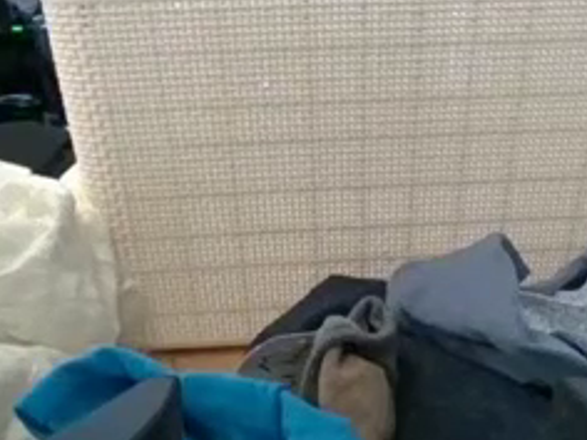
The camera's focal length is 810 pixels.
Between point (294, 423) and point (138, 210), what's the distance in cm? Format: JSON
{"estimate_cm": 21.2}
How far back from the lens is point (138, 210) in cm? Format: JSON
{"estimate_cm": 43.5}
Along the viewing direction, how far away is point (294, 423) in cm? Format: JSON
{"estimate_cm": 25.4}
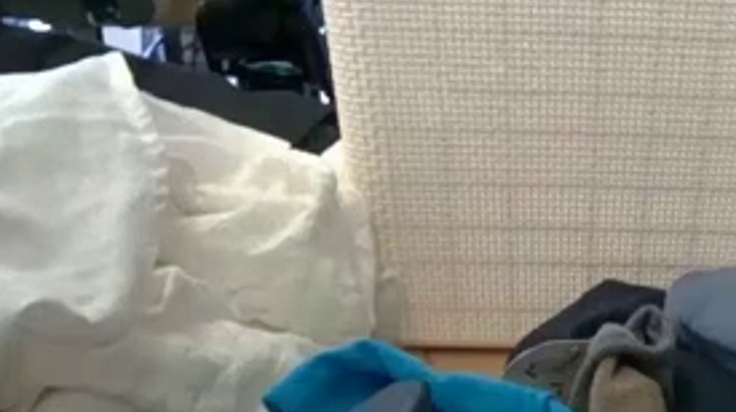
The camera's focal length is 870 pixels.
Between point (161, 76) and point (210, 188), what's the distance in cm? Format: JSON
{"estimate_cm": 28.8}
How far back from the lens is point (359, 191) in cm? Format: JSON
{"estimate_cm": 44.6}
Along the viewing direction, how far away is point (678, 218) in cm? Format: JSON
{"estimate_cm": 41.5}
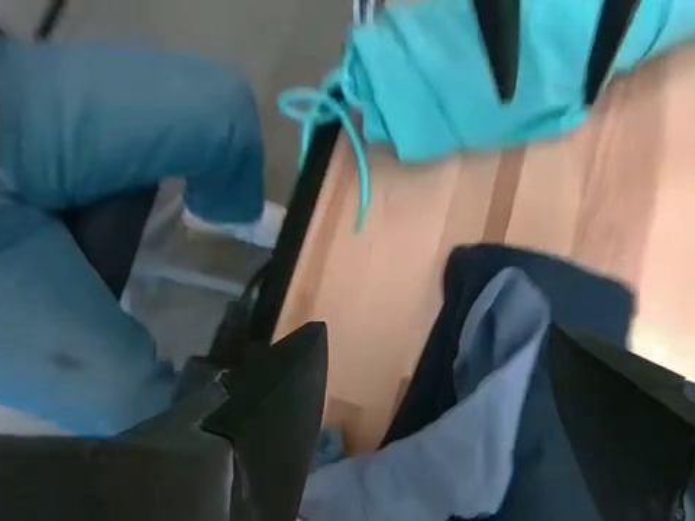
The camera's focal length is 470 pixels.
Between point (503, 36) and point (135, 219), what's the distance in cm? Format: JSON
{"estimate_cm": 79.0}
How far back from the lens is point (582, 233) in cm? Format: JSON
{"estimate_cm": 30.1}
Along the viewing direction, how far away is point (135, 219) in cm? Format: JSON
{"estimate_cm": 84.4}
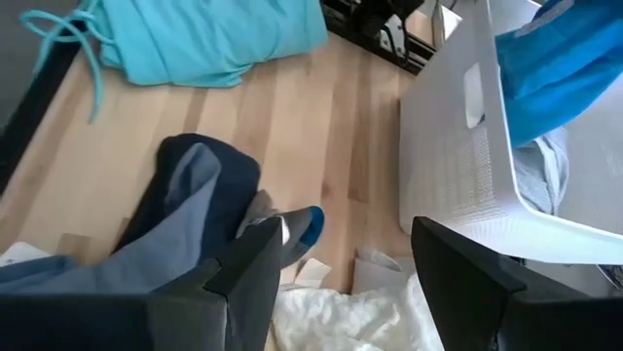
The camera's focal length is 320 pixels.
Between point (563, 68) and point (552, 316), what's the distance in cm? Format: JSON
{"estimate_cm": 38.8}
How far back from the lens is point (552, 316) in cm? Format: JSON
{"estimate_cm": 5.0}
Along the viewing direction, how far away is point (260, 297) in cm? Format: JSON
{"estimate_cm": 8.0}
